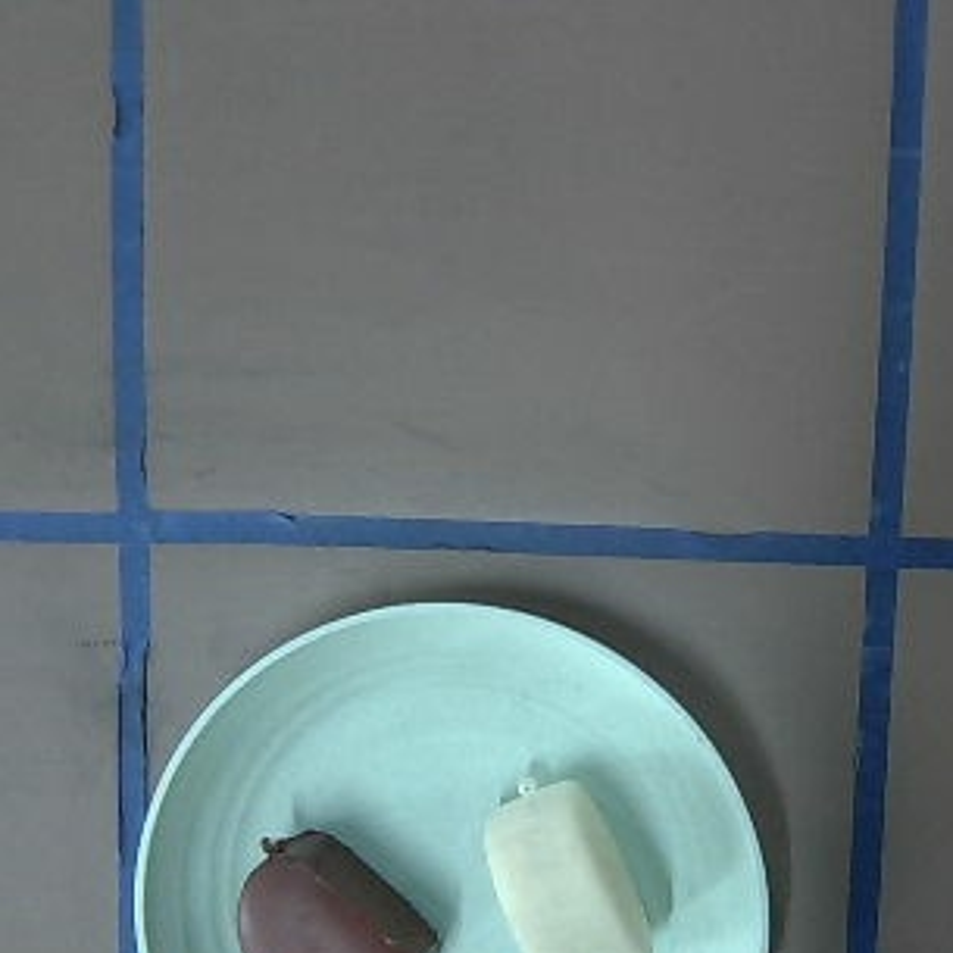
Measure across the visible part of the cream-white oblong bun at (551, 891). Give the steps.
Real size ≈ 3.9 cm
Edge pixels: (503, 911), (622, 863)
Apparent size = √((622 − 503)² + (911 − 863)²) = 128 px
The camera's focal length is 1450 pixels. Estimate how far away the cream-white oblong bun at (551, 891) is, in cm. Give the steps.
Distance from the camera = focal length × real size ÷ apparent size = 1450 × 3.9 ÷ 128 = 44.2 cm
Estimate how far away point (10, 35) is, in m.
0.458
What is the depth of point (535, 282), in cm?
45.6
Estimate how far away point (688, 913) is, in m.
0.473
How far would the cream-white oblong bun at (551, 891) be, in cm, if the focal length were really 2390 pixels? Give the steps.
Distance from the camera = focal length × real size ÷ apparent size = 2390 × 3.9 ÷ 128 = 72.8 cm
